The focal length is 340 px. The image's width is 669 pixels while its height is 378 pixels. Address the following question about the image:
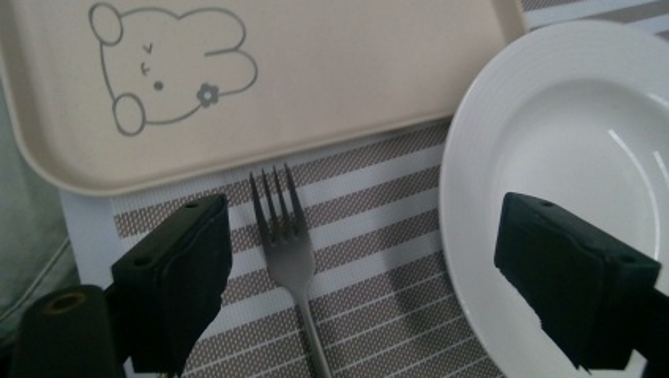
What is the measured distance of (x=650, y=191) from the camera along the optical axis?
21.1 centimetres

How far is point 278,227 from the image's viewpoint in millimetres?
171

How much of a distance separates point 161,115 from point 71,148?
0.138 ft

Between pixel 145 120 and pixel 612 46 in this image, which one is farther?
pixel 612 46

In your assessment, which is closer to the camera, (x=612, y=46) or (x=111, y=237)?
(x=111, y=237)

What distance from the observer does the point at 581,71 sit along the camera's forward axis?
0.191 m

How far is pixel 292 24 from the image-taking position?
18.8 centimetres

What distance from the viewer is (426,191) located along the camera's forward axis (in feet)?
0.635

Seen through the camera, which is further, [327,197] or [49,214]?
[49,214]

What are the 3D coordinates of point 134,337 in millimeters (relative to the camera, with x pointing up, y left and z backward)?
(-29, 39, -66)

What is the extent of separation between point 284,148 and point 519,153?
135 mm

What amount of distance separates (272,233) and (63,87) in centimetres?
12.0

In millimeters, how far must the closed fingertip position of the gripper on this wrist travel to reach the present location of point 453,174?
69

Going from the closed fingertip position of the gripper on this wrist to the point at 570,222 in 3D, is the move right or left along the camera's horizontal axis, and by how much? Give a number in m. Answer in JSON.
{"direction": "right", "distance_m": 0.046}

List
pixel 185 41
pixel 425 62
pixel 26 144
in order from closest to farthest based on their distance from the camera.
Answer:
1. pixel 26 144
2. pixel 185 41
3. pixel 425 62

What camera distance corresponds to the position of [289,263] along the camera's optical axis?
0.172 m

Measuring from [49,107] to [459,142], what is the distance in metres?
0.193

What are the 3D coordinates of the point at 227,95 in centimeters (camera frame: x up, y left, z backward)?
(4.8, 5.4, -17.5)

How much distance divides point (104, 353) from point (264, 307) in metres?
0.126

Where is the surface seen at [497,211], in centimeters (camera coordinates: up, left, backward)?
(-1.3, -9.2, -19.1)

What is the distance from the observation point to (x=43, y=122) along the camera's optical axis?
0.155 metres

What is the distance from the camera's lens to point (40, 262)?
22.0 centimetres

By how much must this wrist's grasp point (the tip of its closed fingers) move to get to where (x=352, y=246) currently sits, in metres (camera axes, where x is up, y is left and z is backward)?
(-0.024, -0.001, -0.068)

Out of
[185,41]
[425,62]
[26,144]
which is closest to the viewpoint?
[26,144]

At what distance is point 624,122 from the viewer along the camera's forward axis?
209 mm

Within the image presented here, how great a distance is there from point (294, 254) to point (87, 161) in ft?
0.349

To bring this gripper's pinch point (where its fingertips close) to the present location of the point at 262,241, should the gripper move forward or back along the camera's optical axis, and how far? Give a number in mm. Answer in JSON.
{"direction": "forward", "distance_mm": 57}
